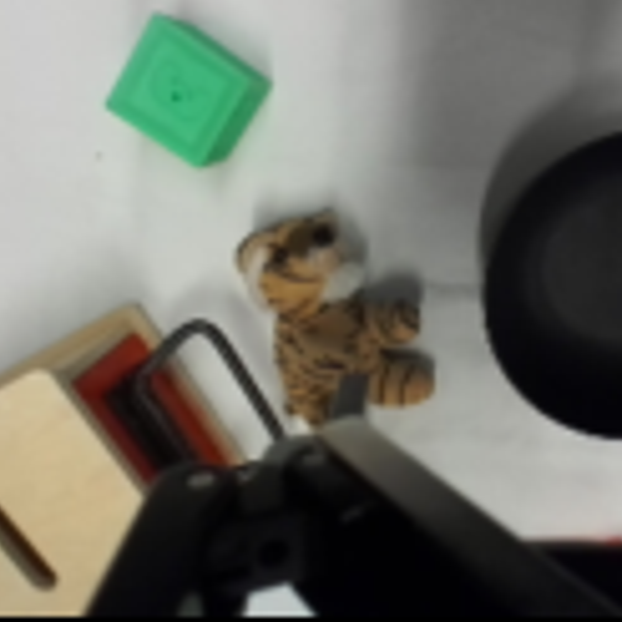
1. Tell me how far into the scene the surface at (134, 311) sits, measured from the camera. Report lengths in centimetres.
About 42.4 centimetres from the camera.
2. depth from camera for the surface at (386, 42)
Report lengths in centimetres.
Approximately 35.6 centimetres.
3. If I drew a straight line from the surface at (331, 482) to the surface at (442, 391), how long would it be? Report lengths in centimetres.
It's about 32.6 centimetres.
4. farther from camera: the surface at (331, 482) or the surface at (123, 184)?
The surface at (123, 184), by depth.
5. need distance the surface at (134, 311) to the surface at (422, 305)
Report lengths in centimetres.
It's about 18.9 centimetres.
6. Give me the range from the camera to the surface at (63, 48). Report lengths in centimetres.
The depth is 38.9 centimetres.
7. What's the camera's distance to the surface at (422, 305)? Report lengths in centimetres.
The camera is 39.8 centimetres from the surface at (422, 305).
